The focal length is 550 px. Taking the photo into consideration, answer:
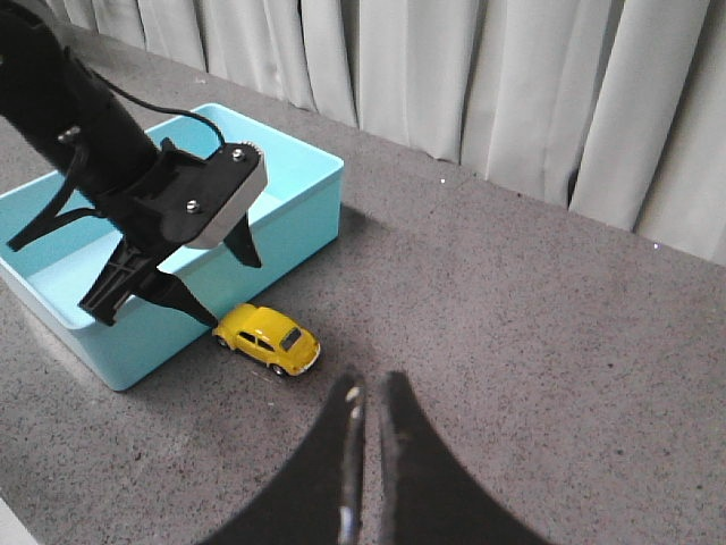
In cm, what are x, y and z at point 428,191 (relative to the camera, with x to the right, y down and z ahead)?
(8.1, -9.2, 73.6)

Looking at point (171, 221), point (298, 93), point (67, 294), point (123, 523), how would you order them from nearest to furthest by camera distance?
point (171, 221) < point (123, 523) < point (67, 294) < point (298, 93)

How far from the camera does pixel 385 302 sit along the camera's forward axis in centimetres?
58.8

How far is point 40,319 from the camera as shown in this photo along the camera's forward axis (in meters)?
0.577

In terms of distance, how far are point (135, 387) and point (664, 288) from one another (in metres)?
0.539

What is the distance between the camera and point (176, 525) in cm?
42.1

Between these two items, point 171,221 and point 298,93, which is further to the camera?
point 298,93

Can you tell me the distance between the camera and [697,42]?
525 mm

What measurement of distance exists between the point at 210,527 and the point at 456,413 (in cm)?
21.7

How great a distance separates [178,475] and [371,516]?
0.406m

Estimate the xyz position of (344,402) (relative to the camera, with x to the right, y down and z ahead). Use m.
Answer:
(-0.004, 0.025, 0.098)

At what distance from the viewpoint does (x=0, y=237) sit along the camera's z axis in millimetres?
581

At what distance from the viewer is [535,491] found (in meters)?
0.435

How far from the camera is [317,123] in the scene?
0.880m

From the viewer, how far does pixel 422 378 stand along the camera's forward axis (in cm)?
51.5

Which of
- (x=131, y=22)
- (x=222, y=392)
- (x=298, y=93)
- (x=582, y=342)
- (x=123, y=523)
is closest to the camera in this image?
(x=123, y=523)

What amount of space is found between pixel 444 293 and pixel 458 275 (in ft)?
0.110

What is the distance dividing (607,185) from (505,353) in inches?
9.77

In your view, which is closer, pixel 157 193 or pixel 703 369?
pixel 157 193

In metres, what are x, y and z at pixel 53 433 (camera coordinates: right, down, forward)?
(-0.268, 0.148, 0.480)

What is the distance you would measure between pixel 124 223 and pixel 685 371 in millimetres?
490

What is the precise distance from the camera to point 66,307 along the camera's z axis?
1.931ft

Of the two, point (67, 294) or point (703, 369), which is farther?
point (67, 294)
